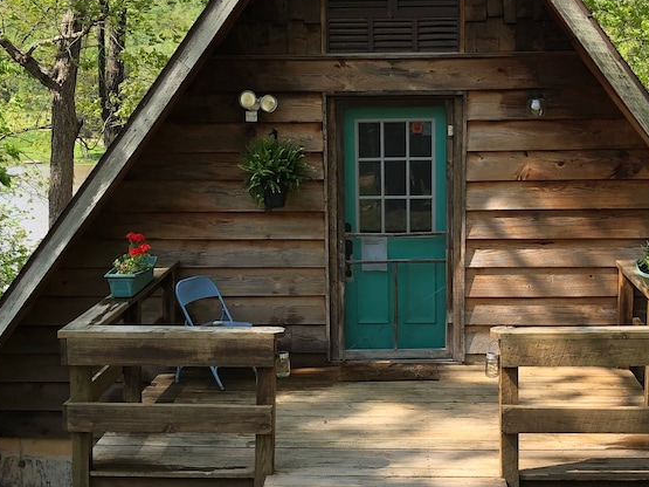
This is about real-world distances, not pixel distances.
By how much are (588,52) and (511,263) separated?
6.55ft

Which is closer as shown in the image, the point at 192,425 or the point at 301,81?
the point at 192,425

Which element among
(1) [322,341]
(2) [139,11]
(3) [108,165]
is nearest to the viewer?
(3) [108,165]

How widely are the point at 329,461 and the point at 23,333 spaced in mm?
2752

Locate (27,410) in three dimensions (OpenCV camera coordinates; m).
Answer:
(-2.21, 1.25, 7.73)

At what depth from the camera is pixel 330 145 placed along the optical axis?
310 inches

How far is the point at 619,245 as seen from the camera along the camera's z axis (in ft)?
25.1

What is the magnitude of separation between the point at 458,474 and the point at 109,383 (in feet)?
7.85

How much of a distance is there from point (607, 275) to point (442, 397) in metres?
1.62

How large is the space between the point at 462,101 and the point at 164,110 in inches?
92.7

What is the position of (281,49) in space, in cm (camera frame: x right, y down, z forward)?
(-32, -147, 779)

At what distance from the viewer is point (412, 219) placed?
8.00 meters

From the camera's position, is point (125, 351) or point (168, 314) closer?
point (125, 351)

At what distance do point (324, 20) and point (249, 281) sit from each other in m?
2.08

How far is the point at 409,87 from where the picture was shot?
7.69 m

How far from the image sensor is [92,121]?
2186cm

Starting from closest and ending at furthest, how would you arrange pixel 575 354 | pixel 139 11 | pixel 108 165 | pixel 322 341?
pixel 575 354
pixel 108 165
pixel 322 341
pixel 139 11

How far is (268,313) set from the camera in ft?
26.3

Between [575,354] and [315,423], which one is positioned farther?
[315,423]

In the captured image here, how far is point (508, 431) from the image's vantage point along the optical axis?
225 inches

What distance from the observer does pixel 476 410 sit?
701cm

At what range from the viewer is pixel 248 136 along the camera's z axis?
25.8 feet

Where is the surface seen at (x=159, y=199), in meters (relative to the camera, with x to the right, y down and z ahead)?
(-1.25, -0.33, 7.90)
